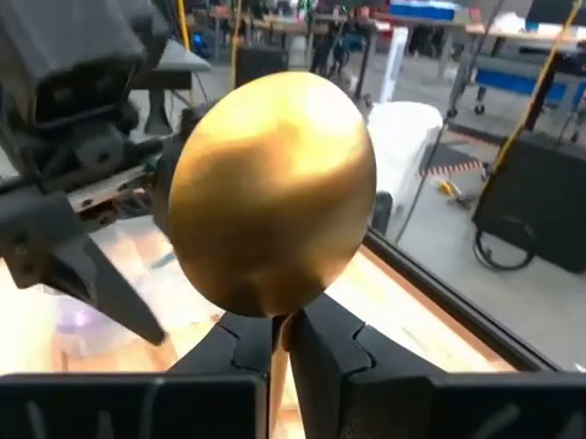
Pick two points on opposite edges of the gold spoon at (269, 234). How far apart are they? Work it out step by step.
Real size ~ 3.8 cm
Edge pixels: (171, 185), (342, 271)
Size in pixels = sqrt((342 - 171)**2 + (271 - 185)**2) = 191 px
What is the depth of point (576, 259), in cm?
194.6
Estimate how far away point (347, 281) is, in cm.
47.8
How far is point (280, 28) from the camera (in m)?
4.62
